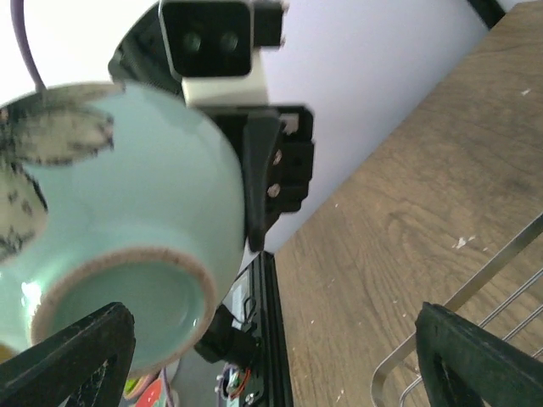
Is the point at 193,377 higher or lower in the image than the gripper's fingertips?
lower

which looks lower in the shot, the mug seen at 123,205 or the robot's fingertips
the robot's fingertips

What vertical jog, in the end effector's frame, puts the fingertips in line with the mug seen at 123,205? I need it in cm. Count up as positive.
+2.9

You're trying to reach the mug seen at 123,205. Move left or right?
left

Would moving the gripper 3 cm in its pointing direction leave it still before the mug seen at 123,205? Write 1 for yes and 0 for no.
0

